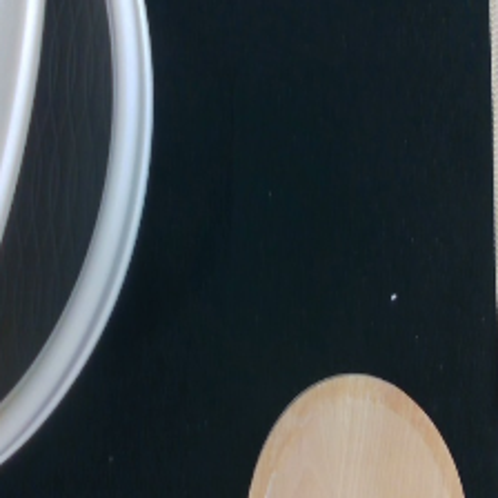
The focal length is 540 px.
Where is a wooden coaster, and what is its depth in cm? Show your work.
Location: (356, 445)
Endpoints: (267, 435), (441, 435)
Apparent size = 441 - 267 = 174 px
True size ≈ 9.8 cm
Distance = focal length * true size / apparent size = 540 * 9.8 / 174 = 30.4 cm
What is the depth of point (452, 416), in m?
0.31
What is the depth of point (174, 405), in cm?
31.4
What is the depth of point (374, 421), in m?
0.31
